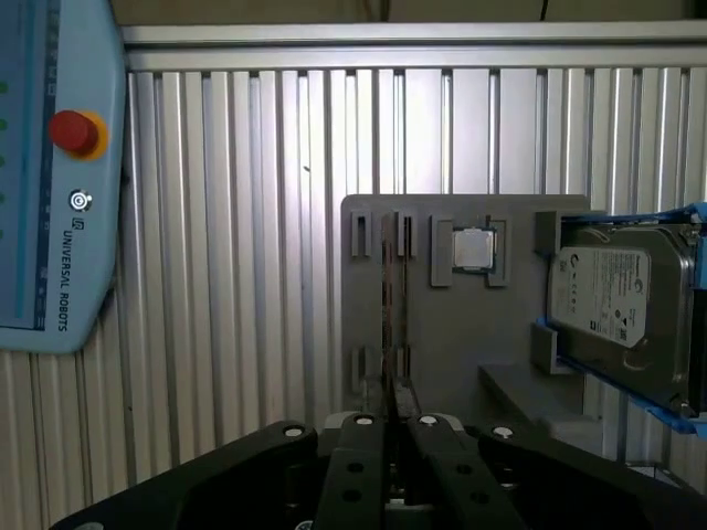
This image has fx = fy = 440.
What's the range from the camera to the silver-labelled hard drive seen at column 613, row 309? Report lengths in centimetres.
27.3 centimetres
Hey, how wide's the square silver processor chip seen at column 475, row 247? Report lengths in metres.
0.032 metres
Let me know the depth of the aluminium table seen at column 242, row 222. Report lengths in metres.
0.366 metres
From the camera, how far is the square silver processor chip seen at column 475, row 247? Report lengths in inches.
13.8 inches
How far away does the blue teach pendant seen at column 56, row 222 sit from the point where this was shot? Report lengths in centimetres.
33.3 centimetres
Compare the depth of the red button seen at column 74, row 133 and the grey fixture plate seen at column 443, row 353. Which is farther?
The grey fixture plate
